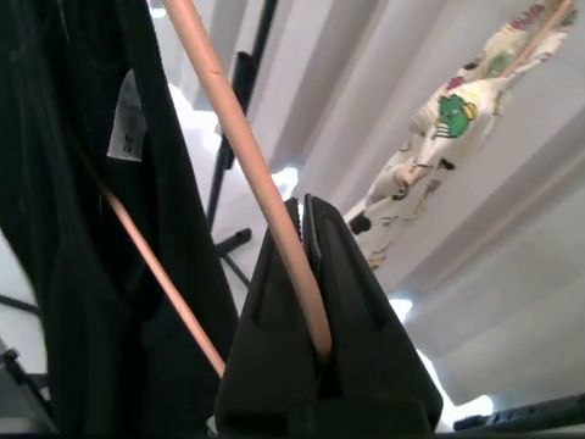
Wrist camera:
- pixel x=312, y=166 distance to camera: 139.1 cm
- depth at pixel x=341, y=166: 134.3 cm
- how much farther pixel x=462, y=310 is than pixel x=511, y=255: 17.9 cm
